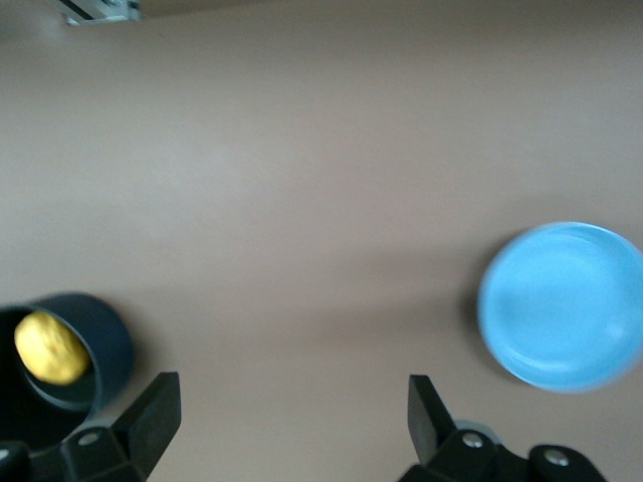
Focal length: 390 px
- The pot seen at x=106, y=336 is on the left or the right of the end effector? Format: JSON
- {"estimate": "left"}
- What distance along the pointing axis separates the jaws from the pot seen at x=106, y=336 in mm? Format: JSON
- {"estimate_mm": 280}
